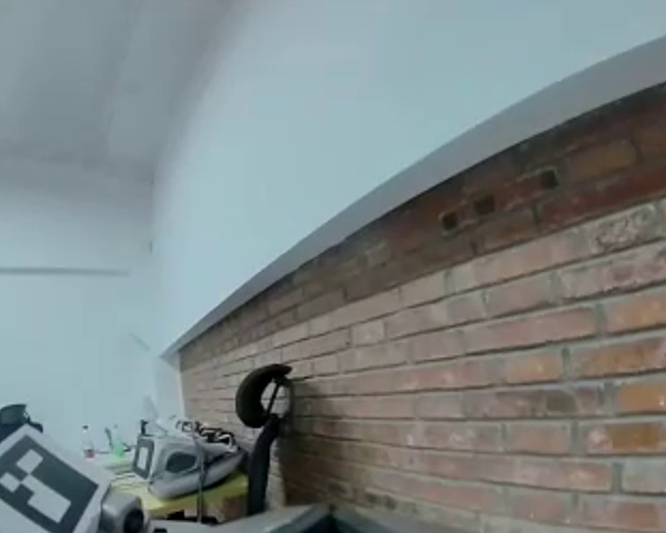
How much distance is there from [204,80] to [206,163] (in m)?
0.615

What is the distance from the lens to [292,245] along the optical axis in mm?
752

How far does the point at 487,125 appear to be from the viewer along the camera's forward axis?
1.380ft

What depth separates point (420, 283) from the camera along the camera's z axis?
2.033 feet

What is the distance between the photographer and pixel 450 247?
57.9 cm

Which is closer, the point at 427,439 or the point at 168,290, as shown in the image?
the point at 427,439

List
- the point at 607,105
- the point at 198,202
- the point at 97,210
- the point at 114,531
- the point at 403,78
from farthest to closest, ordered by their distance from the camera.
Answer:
the point at 97,210, the point at 198,202, the point at 403,78, the point at 607,105, the point at 114,531

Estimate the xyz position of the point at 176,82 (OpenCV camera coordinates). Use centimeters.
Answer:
(-97.4, -120.3, 195.2)

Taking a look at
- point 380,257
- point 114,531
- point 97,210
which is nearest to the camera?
point 114,531

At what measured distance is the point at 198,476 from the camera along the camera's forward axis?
0.892 metres

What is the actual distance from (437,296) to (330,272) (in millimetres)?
332

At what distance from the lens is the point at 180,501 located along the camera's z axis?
0.833 meters

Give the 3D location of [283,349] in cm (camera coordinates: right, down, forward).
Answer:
(-15.8, 25.8, 99.6)

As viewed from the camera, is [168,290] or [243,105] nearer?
[243,105]

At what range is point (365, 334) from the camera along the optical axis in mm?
722

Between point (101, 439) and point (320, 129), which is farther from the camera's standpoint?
point (101, 439)

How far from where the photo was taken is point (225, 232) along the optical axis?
110.6 centimetres

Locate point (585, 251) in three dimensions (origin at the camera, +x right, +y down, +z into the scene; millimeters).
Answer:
(353, -39, 396)

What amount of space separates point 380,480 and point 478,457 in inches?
10.41

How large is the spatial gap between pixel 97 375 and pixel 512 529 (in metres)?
2.439

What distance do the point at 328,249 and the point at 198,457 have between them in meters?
0.807

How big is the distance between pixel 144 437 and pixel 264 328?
587 mm

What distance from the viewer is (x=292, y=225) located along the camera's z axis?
2.489 feet
